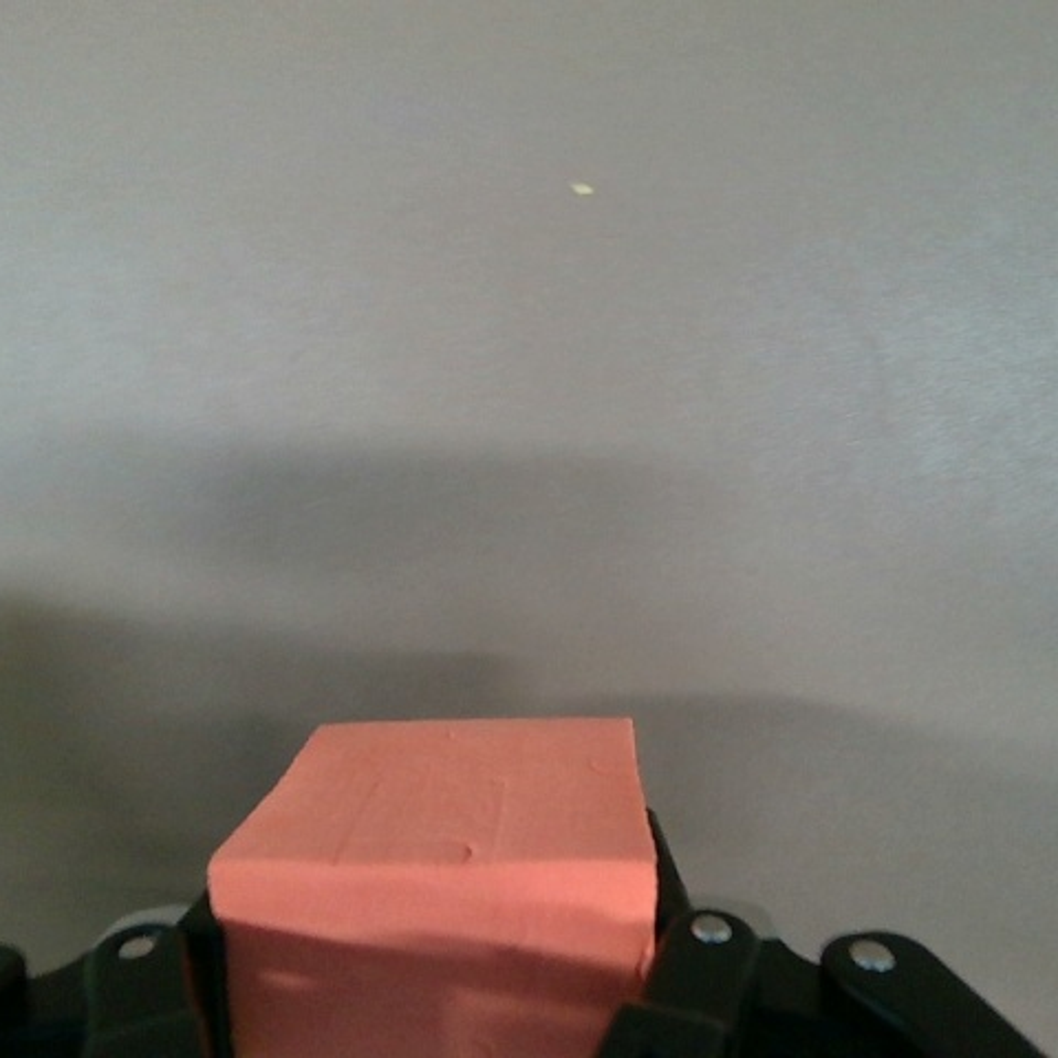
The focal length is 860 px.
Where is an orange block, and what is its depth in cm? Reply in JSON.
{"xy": [439, 887], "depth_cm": 11.1}
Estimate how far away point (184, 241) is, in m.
0.243
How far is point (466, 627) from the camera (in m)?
0.239
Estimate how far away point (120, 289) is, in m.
0.248
